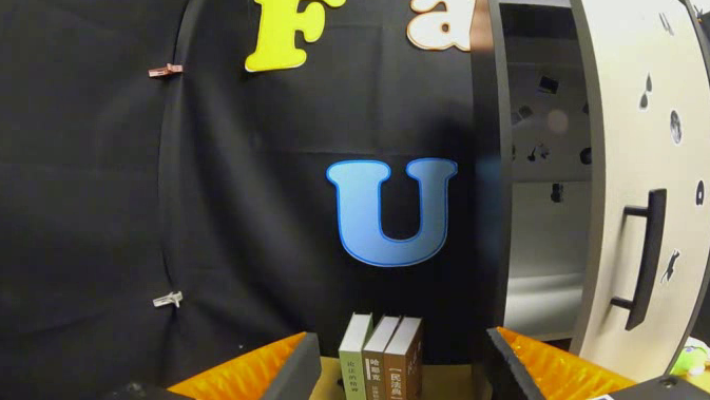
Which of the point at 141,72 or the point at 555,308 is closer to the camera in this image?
the point at 555,308

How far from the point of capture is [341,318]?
0.905 meters

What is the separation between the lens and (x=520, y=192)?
2.206ft

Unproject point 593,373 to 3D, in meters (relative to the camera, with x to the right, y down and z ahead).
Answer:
(0.079, 0.072, 0.081)

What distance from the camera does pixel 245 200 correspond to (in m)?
0.872

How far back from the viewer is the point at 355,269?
0.888m

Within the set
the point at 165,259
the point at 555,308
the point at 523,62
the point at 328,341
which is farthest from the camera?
the point at 328,341

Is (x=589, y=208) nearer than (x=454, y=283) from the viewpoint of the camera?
Yes

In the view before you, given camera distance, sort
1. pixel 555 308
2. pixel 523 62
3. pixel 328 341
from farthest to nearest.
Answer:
1. pixel 328 341
2. pixel 523 62
3. pixel 555 308

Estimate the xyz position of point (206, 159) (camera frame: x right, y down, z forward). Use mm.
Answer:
(-407, -115, 850)

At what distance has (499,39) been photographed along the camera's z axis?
0.371 meters

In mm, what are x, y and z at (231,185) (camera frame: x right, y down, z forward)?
(-332, -40, 861)

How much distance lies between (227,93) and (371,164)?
469 millimetres

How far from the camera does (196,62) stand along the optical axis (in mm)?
841

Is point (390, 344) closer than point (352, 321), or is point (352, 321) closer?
point (390, 344)

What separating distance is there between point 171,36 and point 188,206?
1.842ft

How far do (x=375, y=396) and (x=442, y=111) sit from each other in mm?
772

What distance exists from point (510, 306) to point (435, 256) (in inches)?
13.00

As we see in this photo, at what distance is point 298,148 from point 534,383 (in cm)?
84.1

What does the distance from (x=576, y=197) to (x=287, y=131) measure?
744mm

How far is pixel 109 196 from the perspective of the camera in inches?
24.55

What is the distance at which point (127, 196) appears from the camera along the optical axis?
0.681 m

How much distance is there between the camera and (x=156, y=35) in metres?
0.713
